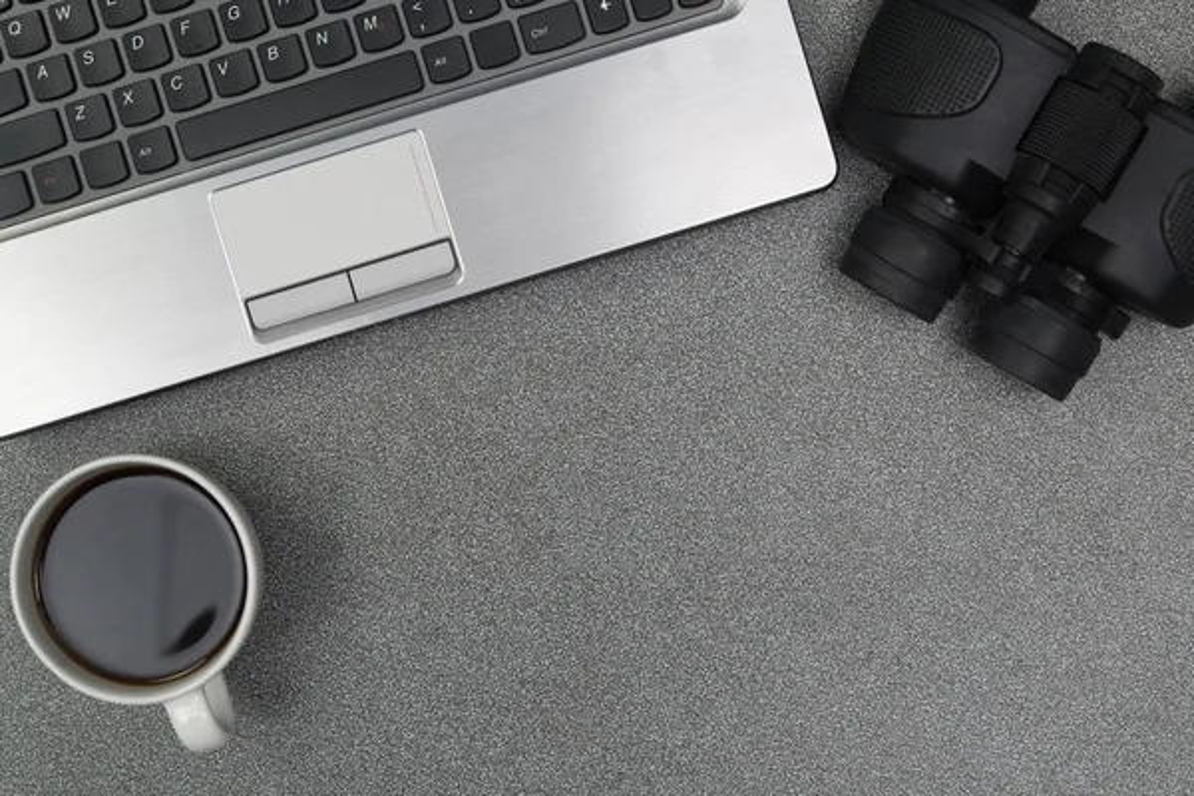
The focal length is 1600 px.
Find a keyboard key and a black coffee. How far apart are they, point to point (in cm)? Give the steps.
Keyboard key: at (299, 108), depth ≈ 57.2 cm
Black coffee: at (142, 576), depth ≈ 58.6 cm
Gap in the image plane ≈ 17.9 cm
Depth gap = 58.6 − 57.2 = 1.4 cm
Straight-line distance = √(gap in the image plane² + depth gap²) = √(17.9² + 1.4²) = 18.0 cm
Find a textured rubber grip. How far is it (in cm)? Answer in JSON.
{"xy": [1083, 136], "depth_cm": 54.7}
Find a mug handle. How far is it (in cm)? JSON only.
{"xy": [203, 717], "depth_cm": 56.8}
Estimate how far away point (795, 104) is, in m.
0.581
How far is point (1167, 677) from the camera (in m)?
0.603
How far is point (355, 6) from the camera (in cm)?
56.6
